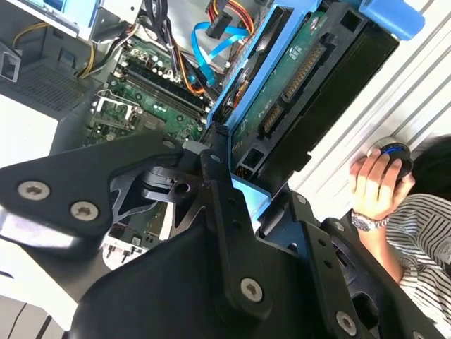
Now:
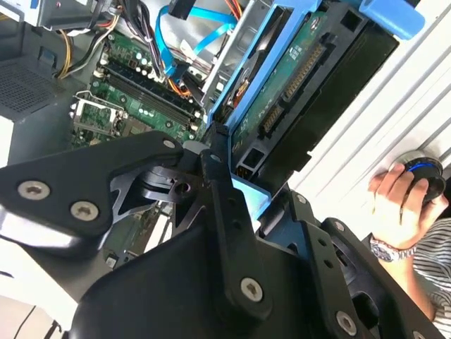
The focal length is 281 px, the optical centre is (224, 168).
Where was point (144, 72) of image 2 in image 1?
[159, 72]
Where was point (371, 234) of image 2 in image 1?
[351, 209]
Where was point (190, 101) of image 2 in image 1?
[201, 98]
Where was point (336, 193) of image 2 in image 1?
[323, 175]
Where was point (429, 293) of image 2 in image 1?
[399, 258]
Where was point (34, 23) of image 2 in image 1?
[87, 38]
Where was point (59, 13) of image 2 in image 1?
[102, 27]
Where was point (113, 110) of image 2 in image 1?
[130, 106]
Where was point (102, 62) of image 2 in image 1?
[123, 64]
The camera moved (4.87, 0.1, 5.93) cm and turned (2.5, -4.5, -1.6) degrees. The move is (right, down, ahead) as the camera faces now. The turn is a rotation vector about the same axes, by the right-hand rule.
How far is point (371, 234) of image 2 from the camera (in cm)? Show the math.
Match in image 1: (351, 209)
Lens distortion: small
Corrected for the turn = (351, 209) rotated by (-2.5, 4.5, 1.6) degrees = (378, 228)
Disparity in x = 378 - 371 = 7 px, too small to triangulate
Estimated depth ≈ 52.5 cm
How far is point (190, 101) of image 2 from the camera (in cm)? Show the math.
Match in image 1: (201, 98)
Lens distortion: small
Corrected for the turn = (201, 98) rotated by (-2.5, 4.5, 1.6) degrees = (225, 111)
Disparity in x = 225 - 190 = 35 px
Pixels from centre = 225 - 224 = 1 px
Depth = (focal length * move right - pixels from centre * move ahead) / disparity = (281 * 4.87 - 1 * 5.93) / 35 = (1368.47 - 5.93) / 35 = 1362.54 / 35 = 38.9 cm
